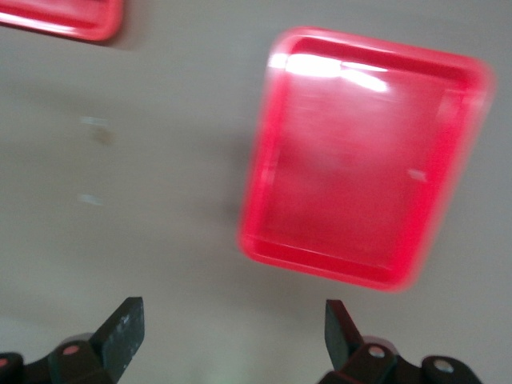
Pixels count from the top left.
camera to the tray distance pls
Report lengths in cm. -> 44.4
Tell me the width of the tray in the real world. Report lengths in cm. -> 28.9
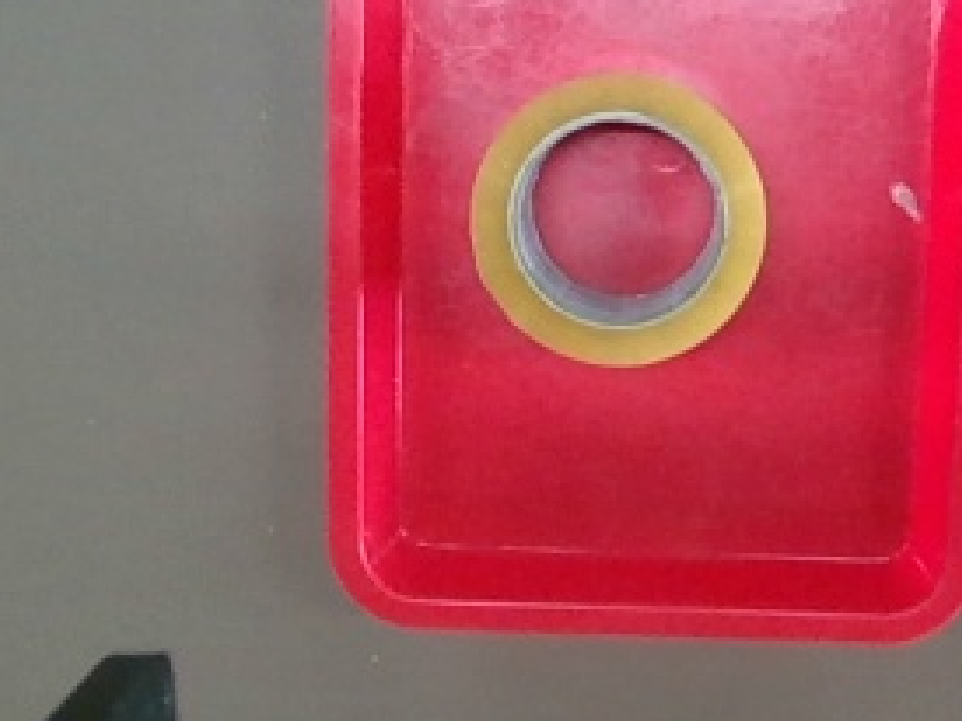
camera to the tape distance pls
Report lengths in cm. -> 51.9
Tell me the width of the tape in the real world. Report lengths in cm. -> 11.0
